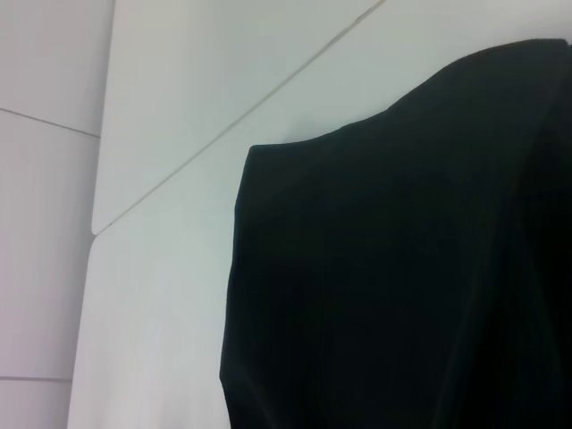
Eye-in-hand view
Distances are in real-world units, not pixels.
A straight line from the spot at pixel (531,404) to the spot at pixel (475,301) would be 4.8 cm long.
A straight line from the spot at pixel (233,124) to the spot at pixel (426,127) would be 25.8 cm long.
A straight line from the spot at pixel (376,233) to the spot at pixel (546,313) would be 10.8 cm long.
Between the spot at pixel (546,313) and the spot at pixel (386,50), the lens is nearest to the spot at pixel (546,313).
Of the two, the spot at pixel (376,233) and the spot at pixel (233,124), the one nearest the camera is the spot at pixel (376,233).
The spot at pixel (426,127) and the spot at pixel (531,404) differ in depth, and the closer of them is the spot at pixel (531,404).
Looking through the camera, the spot at pixel (475,301) is about 24.9 cm away.
